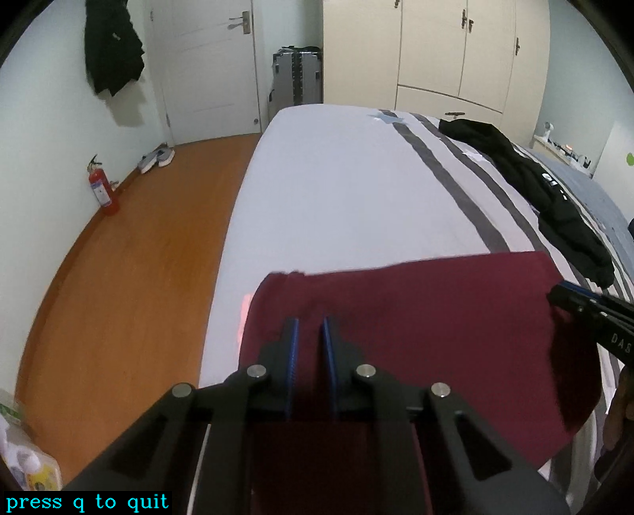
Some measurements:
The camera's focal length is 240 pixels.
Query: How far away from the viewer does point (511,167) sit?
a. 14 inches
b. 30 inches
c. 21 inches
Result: a.
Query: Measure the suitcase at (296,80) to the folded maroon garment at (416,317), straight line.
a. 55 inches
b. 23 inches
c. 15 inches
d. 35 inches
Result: a.
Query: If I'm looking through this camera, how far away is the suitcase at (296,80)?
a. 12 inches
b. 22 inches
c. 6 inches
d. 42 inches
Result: d.
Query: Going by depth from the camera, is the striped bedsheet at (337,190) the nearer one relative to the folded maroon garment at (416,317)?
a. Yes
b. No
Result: b.
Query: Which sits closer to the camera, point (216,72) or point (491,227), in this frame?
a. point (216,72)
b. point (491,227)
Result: b.
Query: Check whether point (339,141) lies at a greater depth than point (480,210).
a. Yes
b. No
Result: a.
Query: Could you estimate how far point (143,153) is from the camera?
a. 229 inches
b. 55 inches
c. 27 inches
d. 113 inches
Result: b.
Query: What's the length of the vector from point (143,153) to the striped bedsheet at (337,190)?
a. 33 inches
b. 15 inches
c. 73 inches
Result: c.
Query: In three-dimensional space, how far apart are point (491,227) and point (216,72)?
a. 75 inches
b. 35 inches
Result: a.
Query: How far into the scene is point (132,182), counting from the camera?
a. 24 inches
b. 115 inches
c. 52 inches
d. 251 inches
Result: c.
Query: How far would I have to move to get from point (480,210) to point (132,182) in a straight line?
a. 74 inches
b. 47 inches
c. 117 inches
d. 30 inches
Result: a.
